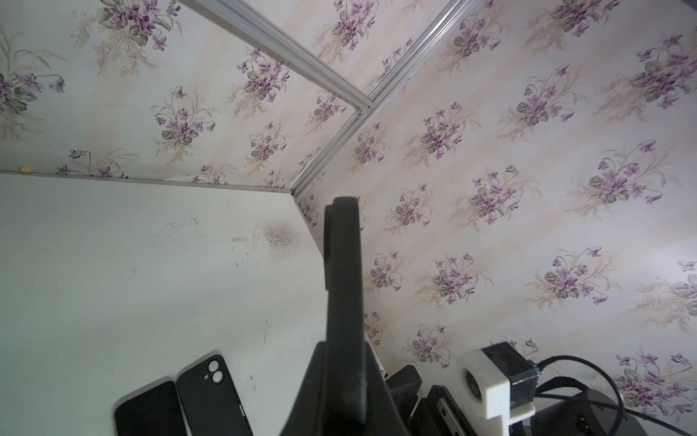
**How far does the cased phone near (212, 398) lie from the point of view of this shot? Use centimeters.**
~40 cm

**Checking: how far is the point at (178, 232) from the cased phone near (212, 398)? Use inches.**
~12 in

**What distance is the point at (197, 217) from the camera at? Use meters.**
~0.57 m

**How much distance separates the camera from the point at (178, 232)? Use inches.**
~20 in

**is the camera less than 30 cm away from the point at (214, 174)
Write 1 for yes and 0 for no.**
0

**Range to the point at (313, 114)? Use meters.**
~0.71 m

